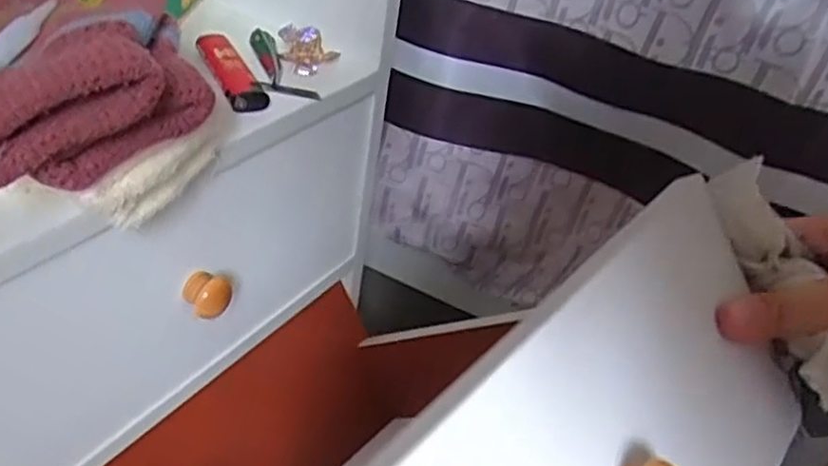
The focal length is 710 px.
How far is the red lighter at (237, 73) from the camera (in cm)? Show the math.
Endpoints: (202, 34), (257, 112)
Real size ≈ 5.1 cm
Size in pixels = √((257 − 202)² + (112 − 34)²) = 95 px
Depth = focal length × real size ÷ size in pixels = 710 × 5.1 ÷ 95 = 38.1 cm
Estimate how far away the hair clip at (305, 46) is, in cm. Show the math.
Endpoints: (278, 54), (341, 54)
Real size ≈ 3.6 cm
Size in pixels = 341 − 278 = 63 px
Depth = focal length × real size ÷ size in pixels = 710 × 3.6 ÷ 63 = 40.6 cm
